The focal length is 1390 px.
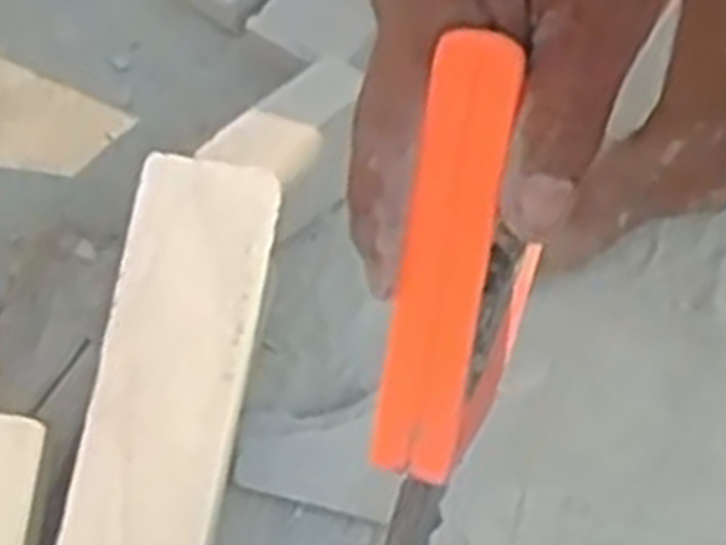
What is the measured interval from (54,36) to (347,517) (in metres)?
0.539

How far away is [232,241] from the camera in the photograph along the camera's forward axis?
3.424 feet

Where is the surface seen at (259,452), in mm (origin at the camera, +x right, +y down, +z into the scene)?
(-83, 146, 1123)

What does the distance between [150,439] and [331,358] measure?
221 millimetres

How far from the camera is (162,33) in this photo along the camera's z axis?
1.302 m

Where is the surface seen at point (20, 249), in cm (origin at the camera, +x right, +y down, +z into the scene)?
(-29.6, -1.9, 122.2)

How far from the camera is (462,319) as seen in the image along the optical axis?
35.9 cm

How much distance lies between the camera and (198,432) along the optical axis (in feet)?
3.285

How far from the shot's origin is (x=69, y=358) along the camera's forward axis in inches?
44.66

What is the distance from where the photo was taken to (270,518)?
1.120m

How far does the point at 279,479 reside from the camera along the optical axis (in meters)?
1.111

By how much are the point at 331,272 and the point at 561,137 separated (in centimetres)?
85.3

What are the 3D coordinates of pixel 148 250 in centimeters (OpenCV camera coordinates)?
(-15.7, -1.5, 102.9)

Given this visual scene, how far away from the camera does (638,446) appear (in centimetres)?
110.6

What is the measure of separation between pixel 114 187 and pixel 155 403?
0.291m

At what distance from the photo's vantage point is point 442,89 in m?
0.341
